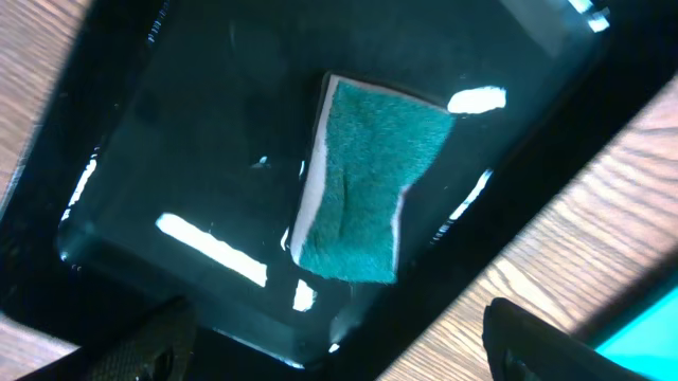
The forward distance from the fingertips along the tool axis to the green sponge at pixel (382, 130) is 6.6 cm.
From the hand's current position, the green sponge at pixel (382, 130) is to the right.
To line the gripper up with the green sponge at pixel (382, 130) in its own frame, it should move 1.8 cm to the right and 3.3 cm up.
